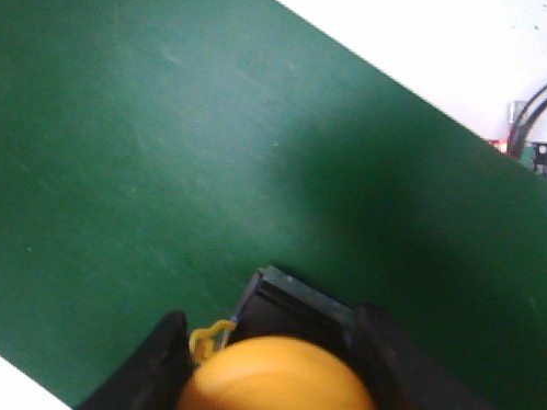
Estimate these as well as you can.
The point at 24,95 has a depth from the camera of 17.4 cm.
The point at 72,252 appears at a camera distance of 17.8 cm.
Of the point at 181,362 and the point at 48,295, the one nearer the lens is the point at 181,362.
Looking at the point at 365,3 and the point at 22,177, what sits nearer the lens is the point at 22,177.
